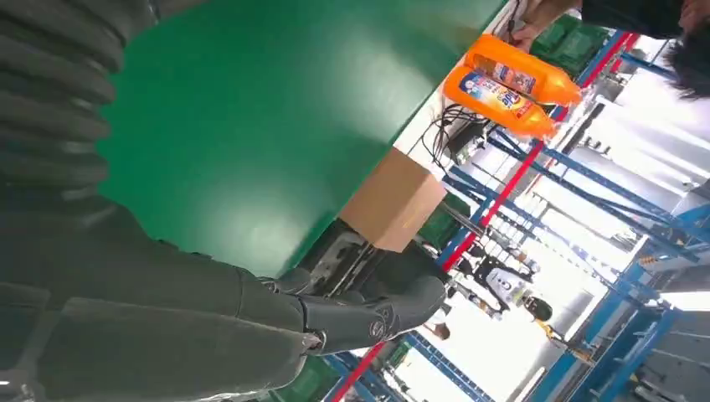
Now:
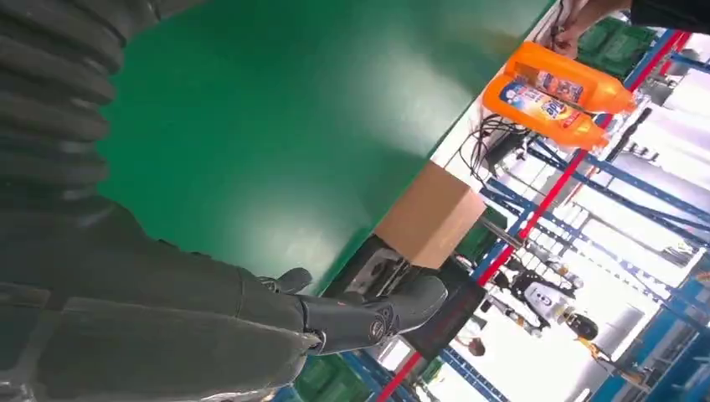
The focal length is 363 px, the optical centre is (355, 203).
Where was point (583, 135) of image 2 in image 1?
[535, 124]
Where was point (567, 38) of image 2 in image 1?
[523, 33]
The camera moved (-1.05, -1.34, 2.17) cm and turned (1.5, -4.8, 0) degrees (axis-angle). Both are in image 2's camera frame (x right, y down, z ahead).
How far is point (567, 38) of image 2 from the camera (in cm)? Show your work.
In image 1: (523, 33)
Lens distortion: small
With the camera's turn undone = (523, 33) rotated by (-1.5, 4.8, 0) degrees = (559, 37)
Disparity in x = 559 - 567 = -8 px, too small to triangulate
Estimated depth ~ 98.8 cm
